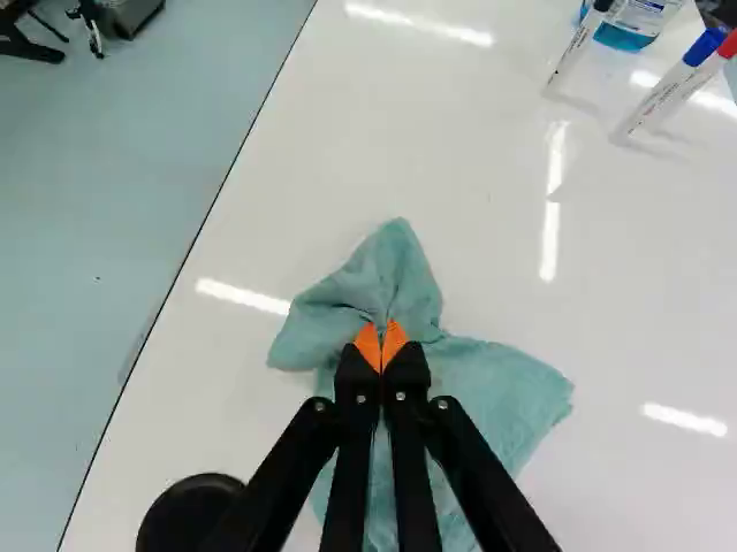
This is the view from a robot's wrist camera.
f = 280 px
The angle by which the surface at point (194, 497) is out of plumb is 88 degrees.
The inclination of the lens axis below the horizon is 69 degrees.
